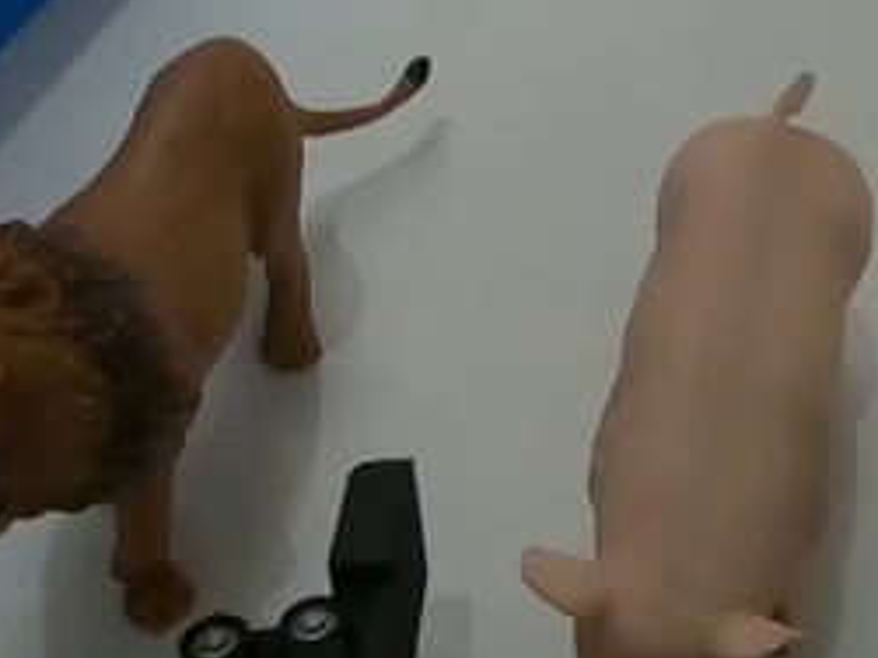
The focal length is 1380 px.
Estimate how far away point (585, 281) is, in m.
0.226
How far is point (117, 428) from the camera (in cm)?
14.9
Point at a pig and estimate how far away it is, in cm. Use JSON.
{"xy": [729, 316], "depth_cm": 16.7}
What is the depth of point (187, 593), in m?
0.187
